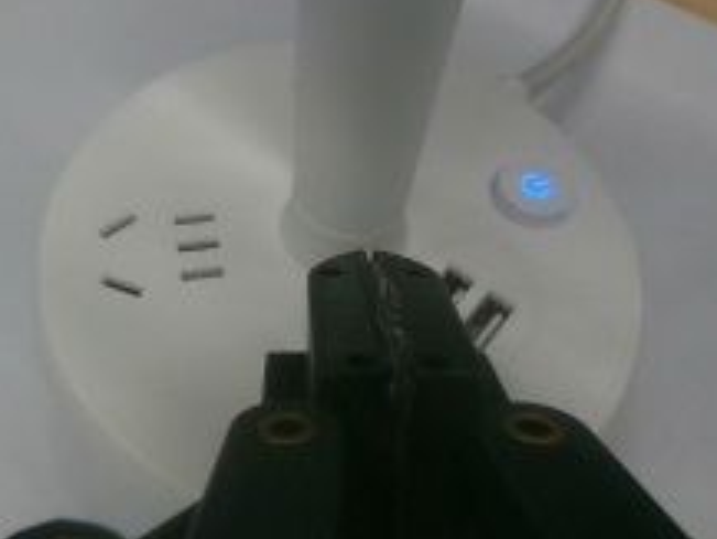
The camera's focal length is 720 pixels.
Prompt: I'd like to know the distance between the point at (470,302) and the small round button located at (530,190). Answer in metres.
Response: 0.030 m

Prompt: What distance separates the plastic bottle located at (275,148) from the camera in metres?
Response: I can't answer that: there isn't a plastic bottle in the photo.

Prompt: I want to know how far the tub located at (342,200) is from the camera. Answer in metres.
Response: I don't see the tub anywhere in the frame.

Prompt: From where this photo was taken, how far away is the point at (533,428) in metres?
Response: 0.075 m

Prompt: Could you estimate how far the point at (173,110) is from the camera in metres?
Response: 0.151 m

